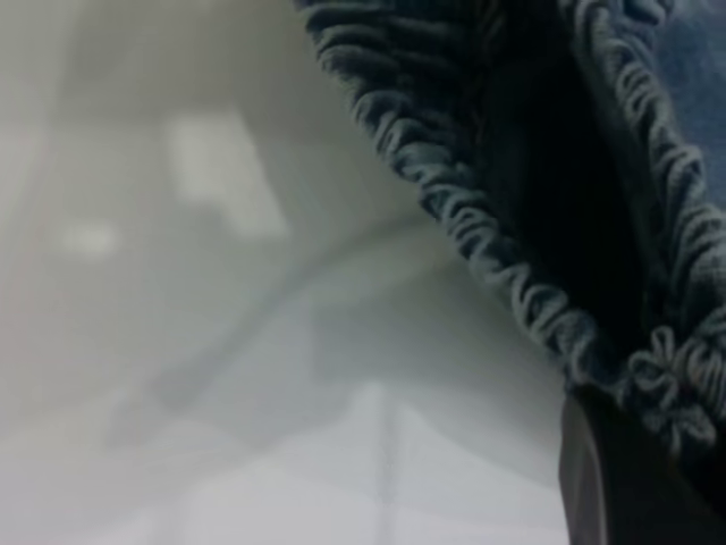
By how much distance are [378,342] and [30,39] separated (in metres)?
0.156

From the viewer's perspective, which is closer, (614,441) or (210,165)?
(614,441)

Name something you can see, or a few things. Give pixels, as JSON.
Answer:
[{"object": "gathered elastic", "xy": [498, 251]}]

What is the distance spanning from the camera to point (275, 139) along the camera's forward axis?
10.01 inches

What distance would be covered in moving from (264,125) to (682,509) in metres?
0.201

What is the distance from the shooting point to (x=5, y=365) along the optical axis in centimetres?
24.0

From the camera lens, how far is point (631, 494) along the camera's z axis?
9.3cm

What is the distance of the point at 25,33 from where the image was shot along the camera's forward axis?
0.234 metres

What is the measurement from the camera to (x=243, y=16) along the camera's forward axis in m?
0.253

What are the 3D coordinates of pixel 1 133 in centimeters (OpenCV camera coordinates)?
(-12.3, -4.9, 23.4)

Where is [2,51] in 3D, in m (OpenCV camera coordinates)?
(-0.122, -0.076, 0.232)

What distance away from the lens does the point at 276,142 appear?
25.4cm

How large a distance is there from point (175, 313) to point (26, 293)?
0.049 m

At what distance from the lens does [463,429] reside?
240mm

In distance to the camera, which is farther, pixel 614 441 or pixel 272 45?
pixel 272 45

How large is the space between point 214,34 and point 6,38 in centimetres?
6.8

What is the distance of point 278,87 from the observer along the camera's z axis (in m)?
0.255

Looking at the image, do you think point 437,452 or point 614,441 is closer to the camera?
point 614,441
